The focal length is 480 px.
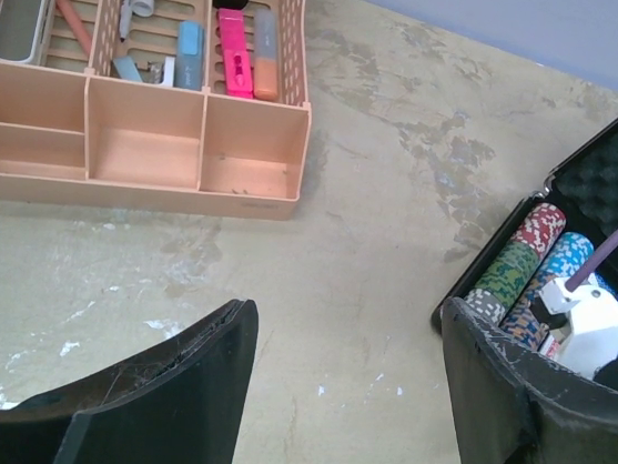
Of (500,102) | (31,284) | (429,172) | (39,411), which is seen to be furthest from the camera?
(500,102)

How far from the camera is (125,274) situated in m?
0.399

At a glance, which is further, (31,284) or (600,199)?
(600,199)

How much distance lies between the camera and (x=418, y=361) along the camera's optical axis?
0.428 meters

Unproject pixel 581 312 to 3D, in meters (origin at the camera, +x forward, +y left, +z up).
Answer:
(0.294, -0.181, -0.054)

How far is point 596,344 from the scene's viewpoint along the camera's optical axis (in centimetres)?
29.5

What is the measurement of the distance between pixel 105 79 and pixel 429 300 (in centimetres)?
32.9

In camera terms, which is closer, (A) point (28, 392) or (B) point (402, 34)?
(A) point (28, 392)

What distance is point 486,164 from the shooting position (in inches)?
21.36

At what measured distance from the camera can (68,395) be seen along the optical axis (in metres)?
0.081

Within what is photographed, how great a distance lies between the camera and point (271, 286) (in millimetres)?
423

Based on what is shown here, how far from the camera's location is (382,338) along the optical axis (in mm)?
428

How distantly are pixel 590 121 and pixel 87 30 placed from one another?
624mm

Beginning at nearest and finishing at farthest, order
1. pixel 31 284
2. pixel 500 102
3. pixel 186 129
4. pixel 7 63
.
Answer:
1. pixel 7 63
2. pixel 31 284
3. pixel 186 129
4. pixel 500 102

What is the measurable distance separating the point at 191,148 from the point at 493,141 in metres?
0.354

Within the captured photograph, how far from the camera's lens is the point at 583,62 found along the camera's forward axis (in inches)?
25.31

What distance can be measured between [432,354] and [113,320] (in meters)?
0.270

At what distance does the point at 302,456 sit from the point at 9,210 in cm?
29.6

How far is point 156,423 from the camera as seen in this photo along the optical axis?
0.272ft

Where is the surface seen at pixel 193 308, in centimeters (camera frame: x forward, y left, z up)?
(40.1, 9.1, -6.1)

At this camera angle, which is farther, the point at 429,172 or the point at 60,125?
the point at 429,172

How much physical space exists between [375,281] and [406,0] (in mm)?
376

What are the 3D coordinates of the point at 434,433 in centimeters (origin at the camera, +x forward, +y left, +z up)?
(40.5, -11.0, -17.6)
